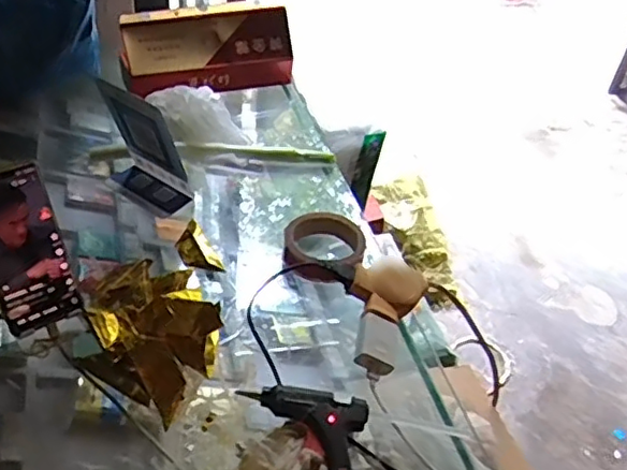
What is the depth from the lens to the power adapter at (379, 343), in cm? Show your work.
Edge pixels: (376, 312), (377, 376)
Real span across the view ≈ 6.6 cm
Span in pixels = √((377 − 376)² + (376 − 312)²) = 64 px
Focal length ≈ 650 px
Distance from the camera = focal length × real span ÷ span in pixels = 650 × 6.6 ÷ 64 = 67.0 cm
